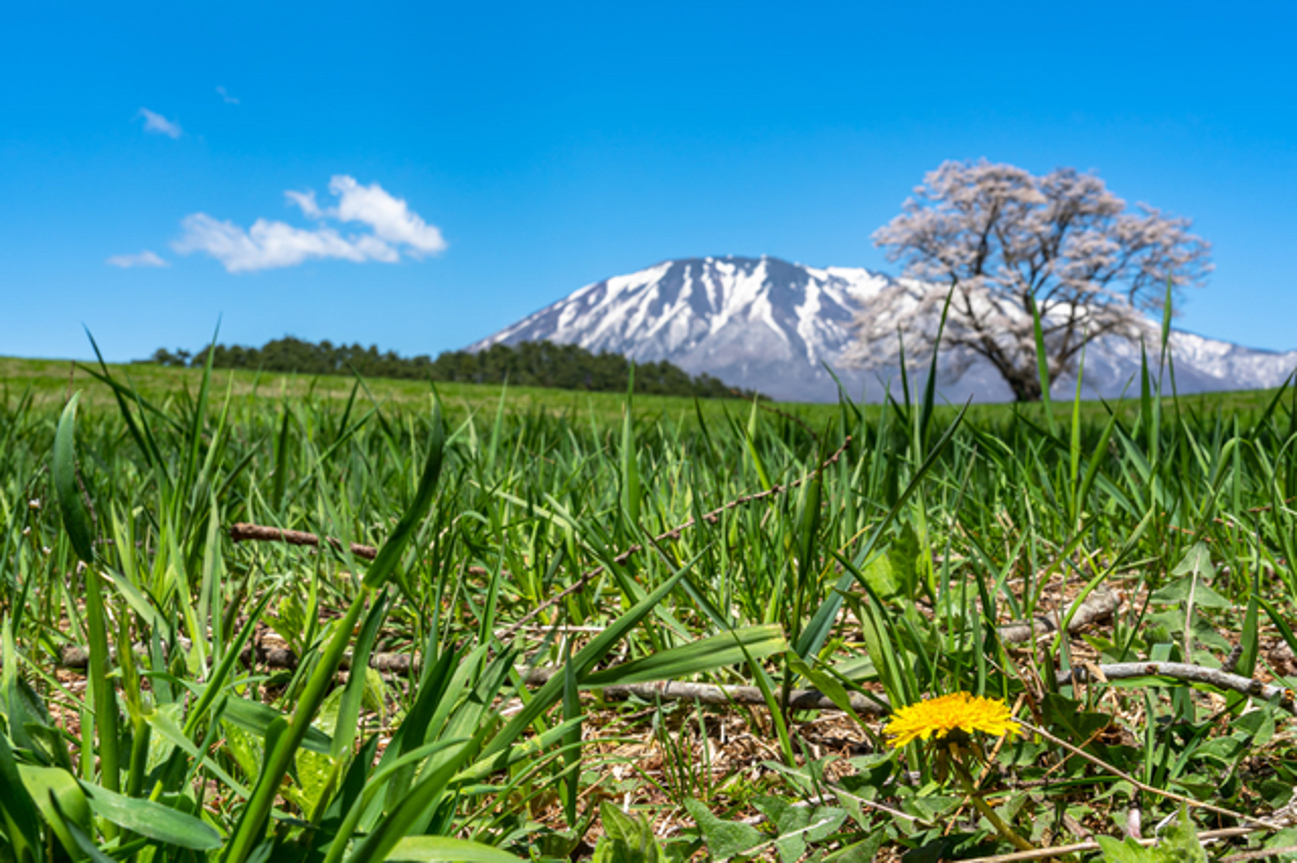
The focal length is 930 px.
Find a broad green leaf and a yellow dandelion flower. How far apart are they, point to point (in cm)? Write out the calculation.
Broad green leaf: pixel (694, 657), depth ≈ 30.4 cm
Yellow dandelion flower: pixel (951, 718), depth ≈ 30.0 cm
Offset in the image plane ≈ 8.5 cm
Depth offset = 30.4 - 30.0 = 0.4 cm
Distance = sqrt(offset in the image plane^2 + depth offset^2) = sqrt(8.5^2 + 0.4^2) = 8.5 cm
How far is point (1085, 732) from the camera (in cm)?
35.7
